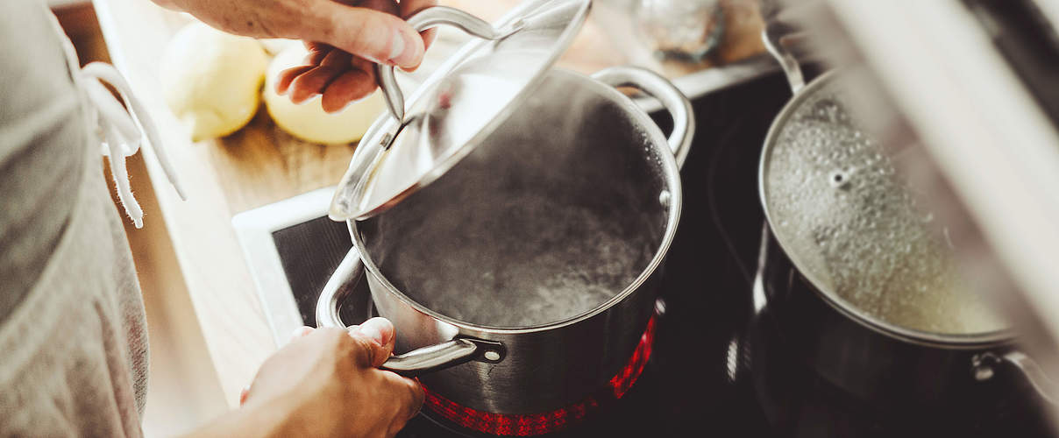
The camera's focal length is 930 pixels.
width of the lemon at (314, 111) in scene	6.6 centimetres
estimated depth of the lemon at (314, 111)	69.8 centimetres
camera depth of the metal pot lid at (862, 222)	61.1 centimetres
